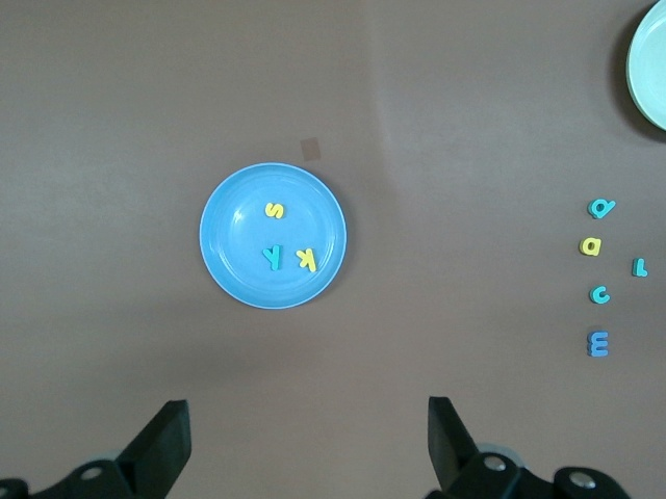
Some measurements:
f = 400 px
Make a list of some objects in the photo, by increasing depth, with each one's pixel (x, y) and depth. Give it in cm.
yellow letter: [277, 210]; 55.8 cm
yellow letter: [307, 257]; 56.3 cm
blue letter: [273, 255]; 56.3 cm
blue plate: [273, 235]; 56.3 cm
blue letter: [598, 208]; 56.4 cm
blue letter: [639, 270]; 56.9 cm
yellow letter: [591, 246]; 57.0 cm
blue letter: [598, 295]; 57.3 cm
blue letter: [597, 342]; 57.8 cm

